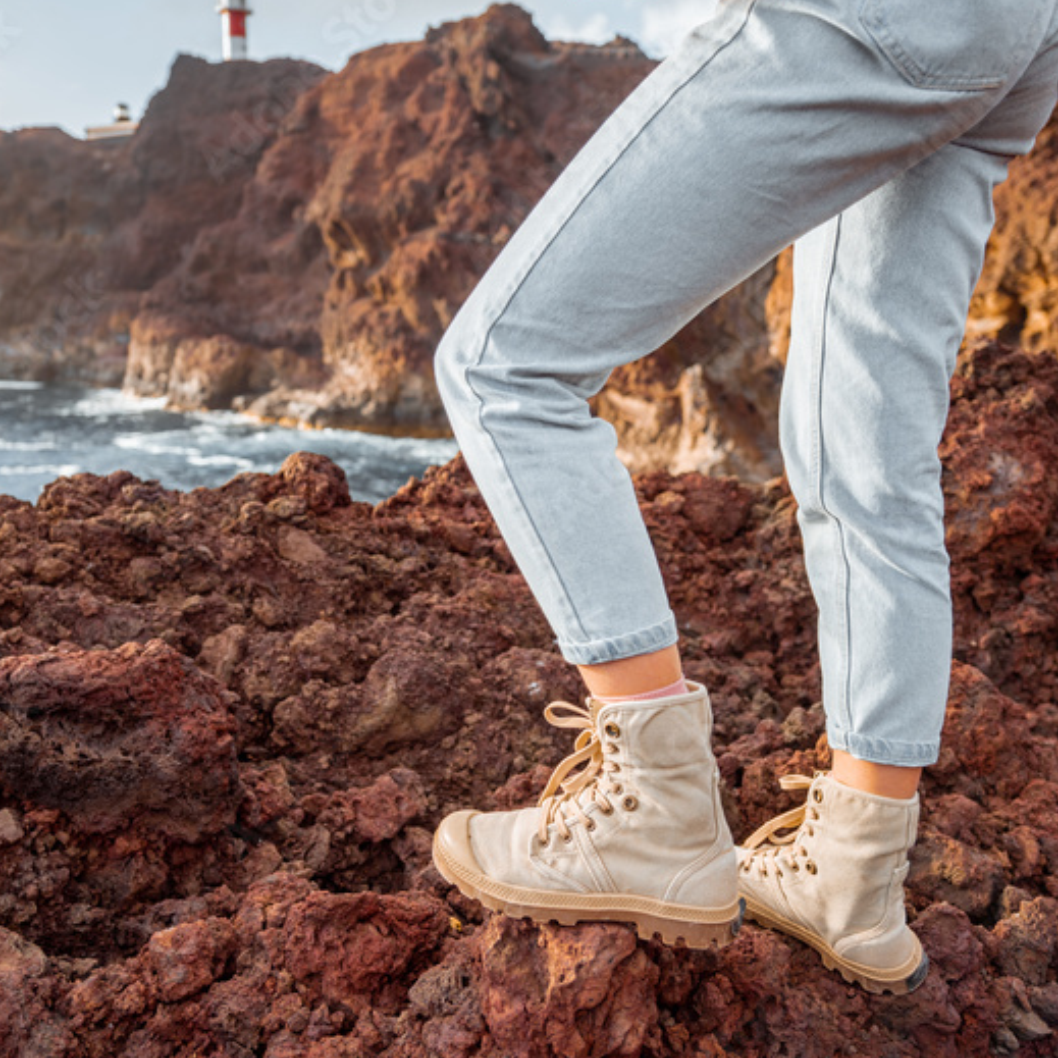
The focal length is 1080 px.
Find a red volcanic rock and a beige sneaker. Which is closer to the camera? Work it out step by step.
Red volcanic rock: pixel (111, 738), depth ≈ 123.8 cm
Beige sneaker: pixel (612, 830), depth ≈ 95.2 cm
Comparison: 95.2 < 123.8
Closer to the camera: beige sneaker
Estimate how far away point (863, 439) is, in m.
1.007
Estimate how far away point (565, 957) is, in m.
0.958
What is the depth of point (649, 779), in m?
0.929
